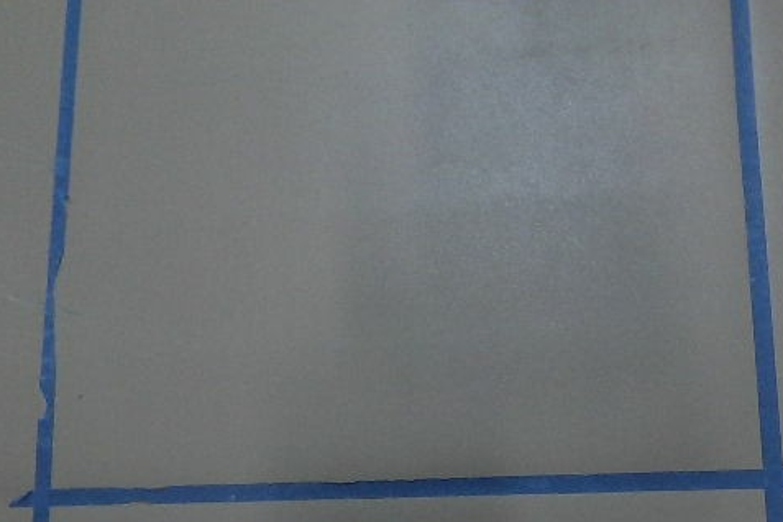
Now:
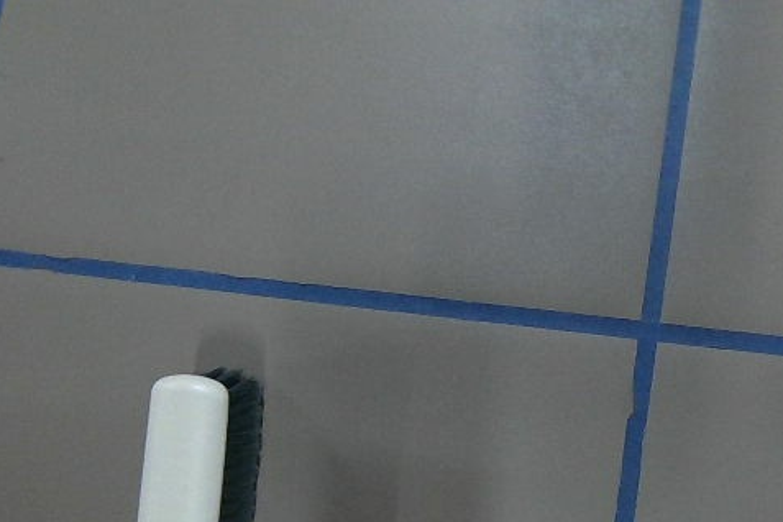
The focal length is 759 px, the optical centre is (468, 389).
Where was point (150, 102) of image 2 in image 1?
[228, 319]
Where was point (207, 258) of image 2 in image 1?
[308, 467]
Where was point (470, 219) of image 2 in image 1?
[571, 391]
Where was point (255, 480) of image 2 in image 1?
out of view
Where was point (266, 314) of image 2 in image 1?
[378, 516]
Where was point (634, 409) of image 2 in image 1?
out of view
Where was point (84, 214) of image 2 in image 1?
[174, 440]
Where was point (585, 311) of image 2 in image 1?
[705, 467]
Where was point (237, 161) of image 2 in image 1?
[325, 366]
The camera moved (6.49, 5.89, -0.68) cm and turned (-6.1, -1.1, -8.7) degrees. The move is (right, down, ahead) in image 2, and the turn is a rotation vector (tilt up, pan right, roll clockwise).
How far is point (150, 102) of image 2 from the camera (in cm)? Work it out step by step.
Match in image 1: (228, 319)
Lens distortion: small
Corrected for the turn = (228, 319) rotated by (6.1, 1.1, 8.7) degrees = (259, 202)
Shift in x = 259 - 150 = 109 px
Pixels from centre = 259 - 468 = -209 px
Depth = (focal length · move right - pixels from centre · move ahead) / shift = (759 · 6.49 - (-209) · (-0.68)) / 109 = (4925.91 - 142.12) / 109 = 4783.79 / 109 = 43.9 cm
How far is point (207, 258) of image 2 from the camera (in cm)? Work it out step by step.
Match in image 1: (308, 467)
Lens distortion: small
Corrected for the turn = (308, 467) rotated by (6.1, 1.1, 8.7) degrees = (320, 362)
Shift in x = 320 - 207 = 113 px
Pixels from centre = 320 - 468 = -148 px
Depth = (focal length · move right - pixels from centre · move ahead) / shift = (759 · 6.49 - (-148) · (-0.68)) / 113 = (4925.91 - 100.64) / 113 = 4825.27 / 113 = 42.7 cm
